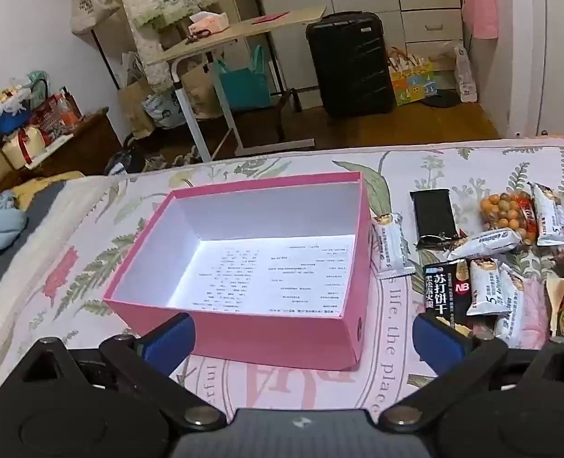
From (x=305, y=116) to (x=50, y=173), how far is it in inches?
52.02

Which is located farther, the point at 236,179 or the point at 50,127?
the point at 50,127

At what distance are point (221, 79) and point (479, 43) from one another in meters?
1.283

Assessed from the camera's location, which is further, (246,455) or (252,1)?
(252,1)

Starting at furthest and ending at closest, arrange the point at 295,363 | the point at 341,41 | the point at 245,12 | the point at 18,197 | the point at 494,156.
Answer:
the point at 245,12 → the point at 341,41 → the point at 18,197 → the point at 494,156 → the point at 295,363

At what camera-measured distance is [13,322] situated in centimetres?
55.1

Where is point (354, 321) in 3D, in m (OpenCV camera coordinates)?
(0.066, 0.084, 0.299)

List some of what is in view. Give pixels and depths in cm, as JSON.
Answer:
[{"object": "open pink box", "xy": [278, 338], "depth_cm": 30.9}, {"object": "folding table", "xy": [227, 36], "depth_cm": 94.8}, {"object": "black suitcase", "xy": [349, 64], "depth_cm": 149.1}]

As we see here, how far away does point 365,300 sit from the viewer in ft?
1.187

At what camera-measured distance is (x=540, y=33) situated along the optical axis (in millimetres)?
847

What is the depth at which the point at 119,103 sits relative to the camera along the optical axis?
71.12 inches

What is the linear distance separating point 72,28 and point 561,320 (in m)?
2.222

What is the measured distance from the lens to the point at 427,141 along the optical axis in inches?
54.67

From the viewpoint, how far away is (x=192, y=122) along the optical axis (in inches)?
45.86

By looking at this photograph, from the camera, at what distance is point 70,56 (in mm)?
1425

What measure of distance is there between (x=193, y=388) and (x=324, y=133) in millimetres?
1461

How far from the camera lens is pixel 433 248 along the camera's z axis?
0.411 m

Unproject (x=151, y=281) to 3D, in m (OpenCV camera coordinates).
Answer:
(-0.182, 0.071, 0.447)
